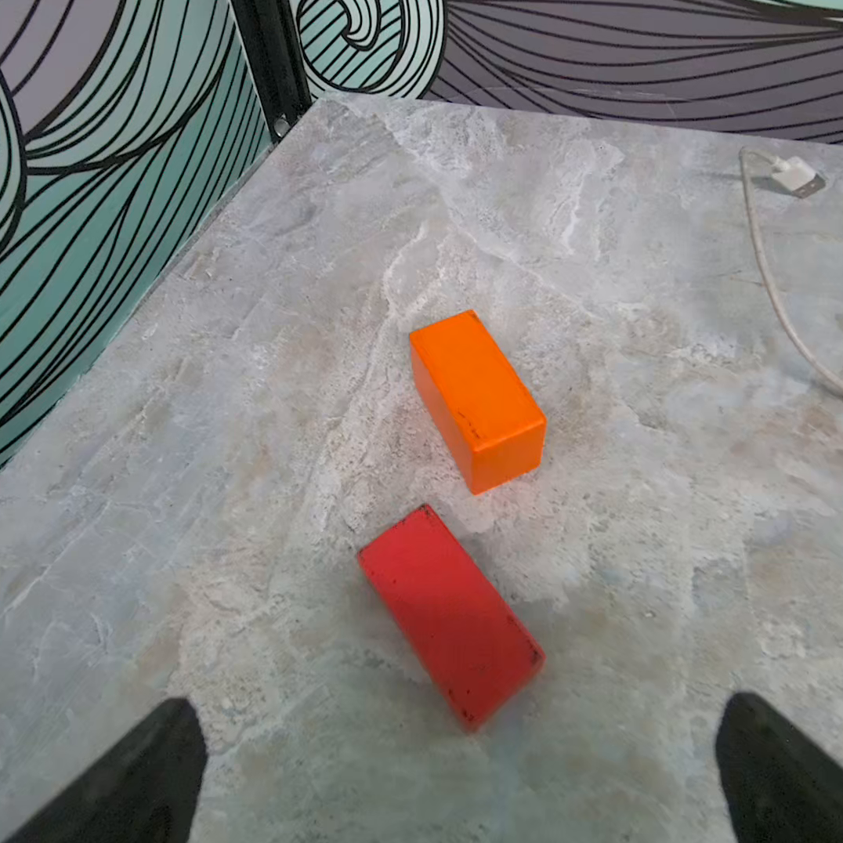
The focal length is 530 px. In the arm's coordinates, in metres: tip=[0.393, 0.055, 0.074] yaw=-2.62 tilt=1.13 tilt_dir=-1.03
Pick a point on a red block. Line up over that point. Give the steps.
Red block: at (479, 653)
Where the gripper would land: (467, 772)
Offset right in the picture ≈ 0.004 m
Offset up in the picture ≈ 0.027 m
Picture right, in the arm's axes = (cos(yaw), sin(yaw)) = (cos(-2.62), sin(-2.62)) = (-0.867, -0.498)
Picture up, in the arm's axes = (-sin(yaw), cos(yaw)) = (0.498, -0.867)
Move = offset right * picture right + offset up * picture up = 0.004 * (-0.867, -0.498) + 0.027 * (0.498, -0.867) = (0.010, -0.025) m
New position = tip + move = (0.393, 0.055) + (0.010, -0.025) = (0.403, 0.030) m
Length of the move = sqrt(0.010^2 + (-0.025)^2) = 0.027 m
Already lined up (within 0.02 m)? 0.027 >= 0.02, so no
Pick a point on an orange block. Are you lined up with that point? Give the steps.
Orange block: at (474, 395)
Where the gripper would land: (467, 772)
Offset right in the picture ≈ 0.005 m
Offset up in the picture ≈ 0.105 m
Picture right, in the arm's axes = (cos(yaw), sin(yaw)) = (cos(-2.62), sin(-2.62)) = (-0.867, -0.498)
Picture up, in the arm's axes = (-sin(yaw), cos(yaw)) = (0.498, -0.867)
Move = offset right * picture right + offset up * picture up = 0.005 * (-0.867, -0.498) + 0.105 * (0.498, -0.867) = (0.048, -0.094) m
New position = tip + move = (0.393, 0.055) + (0.048, -0.094) = (0.441, -0.039) m
Length of the move = sqrt(0.048^2 + (-0.094)^2) = 0.106 m
Lined up (within 0.02 m)? 0.106 >= 0.02, so no
